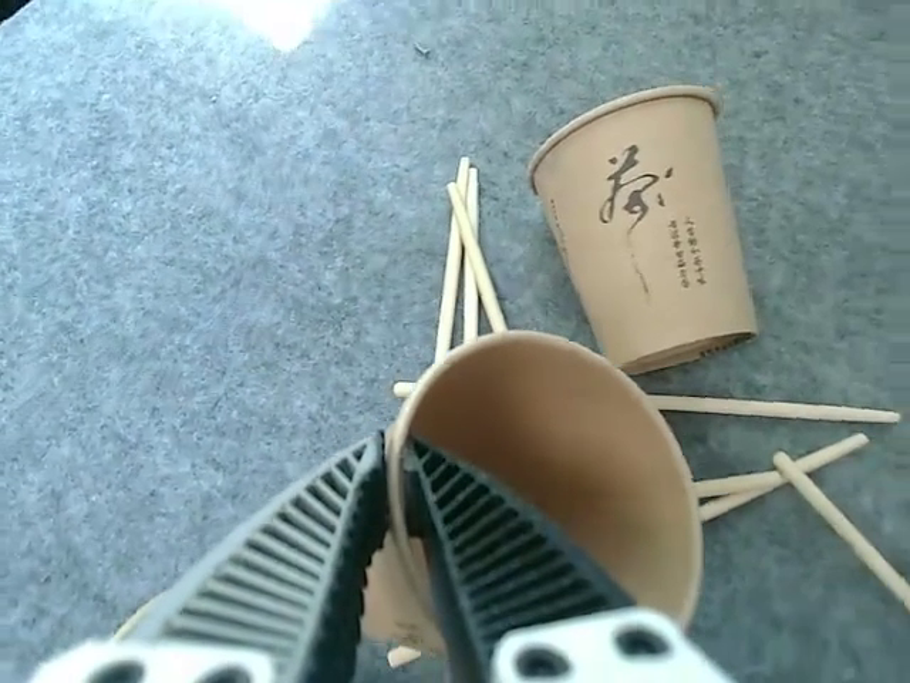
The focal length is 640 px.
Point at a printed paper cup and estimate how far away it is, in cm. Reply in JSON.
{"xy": [649, 229], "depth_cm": 19.1}
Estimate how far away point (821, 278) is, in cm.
25.1
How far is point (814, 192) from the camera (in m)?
0.259
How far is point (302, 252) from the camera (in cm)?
23.7
